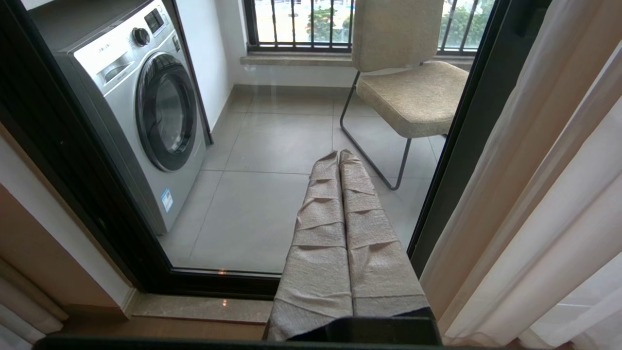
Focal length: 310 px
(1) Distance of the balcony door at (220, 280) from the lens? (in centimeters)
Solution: ~108.2 centimeters
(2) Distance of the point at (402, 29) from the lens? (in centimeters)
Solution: ~143.7 centimeters
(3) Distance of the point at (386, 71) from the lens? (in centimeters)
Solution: ~153.7 centimeters
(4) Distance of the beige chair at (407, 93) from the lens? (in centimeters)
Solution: ~138.9 centimeters
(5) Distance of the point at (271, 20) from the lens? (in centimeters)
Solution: ~169.5 centimeters
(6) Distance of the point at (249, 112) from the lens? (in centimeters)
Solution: ~177.8 centimeters
